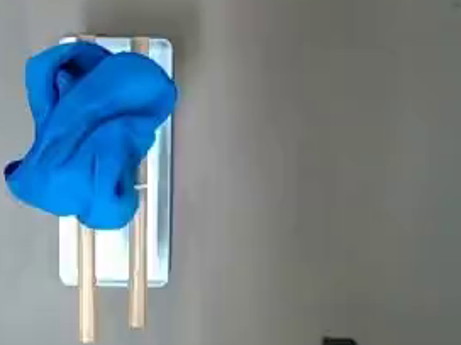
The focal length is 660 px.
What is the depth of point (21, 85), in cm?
62.7
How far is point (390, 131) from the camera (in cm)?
63.6
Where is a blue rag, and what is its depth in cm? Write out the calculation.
Location: (97, 102)
Edges: (53, 214), (112, 53)
Apparent size = sqrt((112 - 53)^2 + (214 - 53)^2) = 171 px
Real size ≈ 12.3 cm
Depth = focal length * real size / apparent size = 660 * 12.3 / 171 = 47.5 cm
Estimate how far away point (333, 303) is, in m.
0.66
